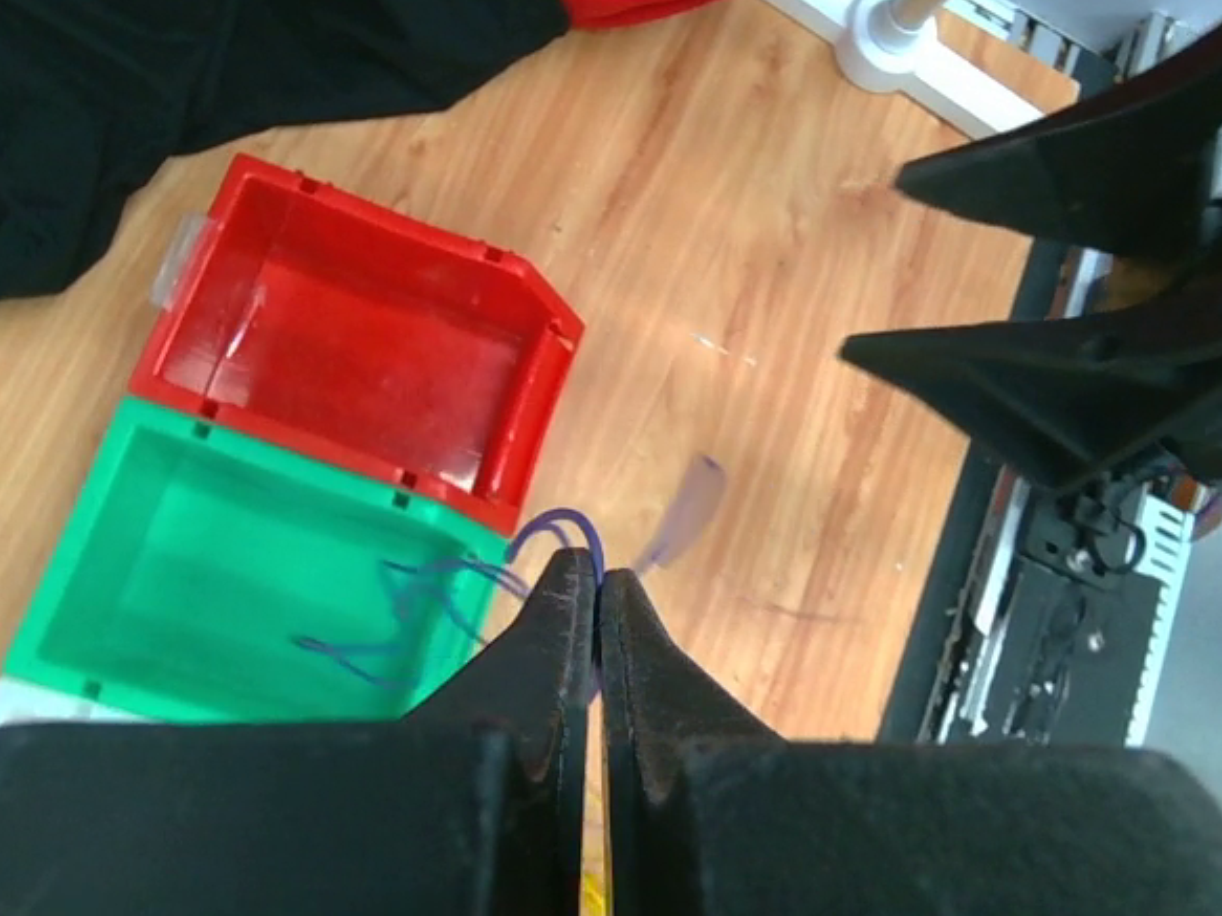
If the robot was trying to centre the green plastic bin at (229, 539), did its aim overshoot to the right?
Yes

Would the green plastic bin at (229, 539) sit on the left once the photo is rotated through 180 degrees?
No

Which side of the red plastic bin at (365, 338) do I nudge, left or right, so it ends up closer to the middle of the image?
Left

